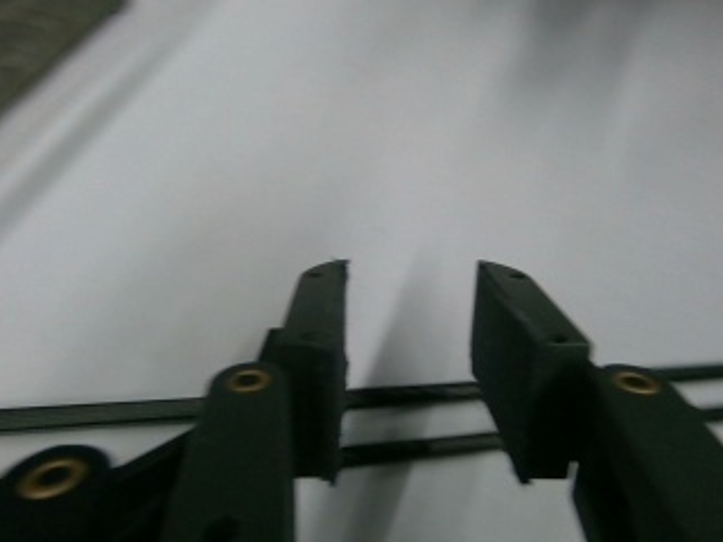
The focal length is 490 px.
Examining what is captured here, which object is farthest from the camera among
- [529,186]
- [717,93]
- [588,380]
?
[717,93]

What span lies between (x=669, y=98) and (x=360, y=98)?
0.12 m

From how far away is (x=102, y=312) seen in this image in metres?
0.14

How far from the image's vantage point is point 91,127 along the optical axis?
0.558ft

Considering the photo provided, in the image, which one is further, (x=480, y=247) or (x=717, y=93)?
(x=717, y=93)

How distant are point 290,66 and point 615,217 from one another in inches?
5.17

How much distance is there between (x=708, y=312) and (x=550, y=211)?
2.23 inches

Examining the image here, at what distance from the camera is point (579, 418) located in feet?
0.23

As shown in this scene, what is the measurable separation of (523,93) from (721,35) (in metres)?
0.11

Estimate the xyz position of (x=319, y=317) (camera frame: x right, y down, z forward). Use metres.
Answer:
(-0.007, 0.007, 0.080)

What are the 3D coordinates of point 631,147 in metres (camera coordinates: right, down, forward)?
(0.100, -0.046, 0.179)

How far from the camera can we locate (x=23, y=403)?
0.13 m

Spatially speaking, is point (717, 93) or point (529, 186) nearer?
point (529, 186)

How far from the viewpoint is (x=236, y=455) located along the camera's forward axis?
0.05m

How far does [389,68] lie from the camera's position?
19.2 cm

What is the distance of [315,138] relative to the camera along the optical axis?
0.17 metres

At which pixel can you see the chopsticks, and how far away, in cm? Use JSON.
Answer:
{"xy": [398, 396], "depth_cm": 13.1}

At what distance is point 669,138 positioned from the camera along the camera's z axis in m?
0.18
